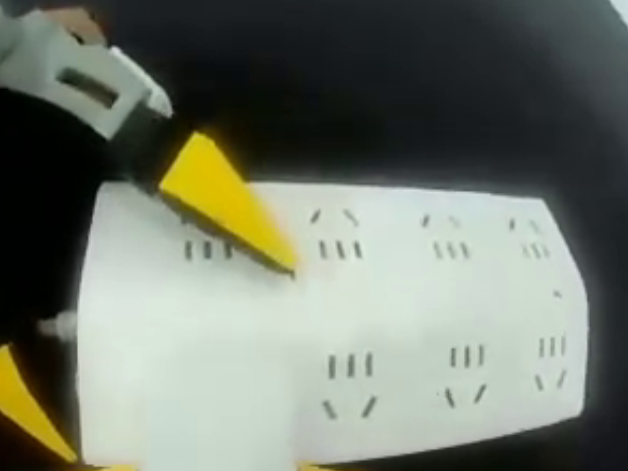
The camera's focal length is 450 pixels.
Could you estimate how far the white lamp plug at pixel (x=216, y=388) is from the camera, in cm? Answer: Close to 9.5 cm.
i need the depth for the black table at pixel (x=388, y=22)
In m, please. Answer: Somewhere near 0.262 m.
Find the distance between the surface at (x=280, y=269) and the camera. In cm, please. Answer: The depth is 14.3 cm.
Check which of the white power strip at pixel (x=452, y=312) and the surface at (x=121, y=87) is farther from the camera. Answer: That's the white power strip at pixel (x=452, y=312).
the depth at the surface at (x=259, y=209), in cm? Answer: I'd say 13.4 cm.
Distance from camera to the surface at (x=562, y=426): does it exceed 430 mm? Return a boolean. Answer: false
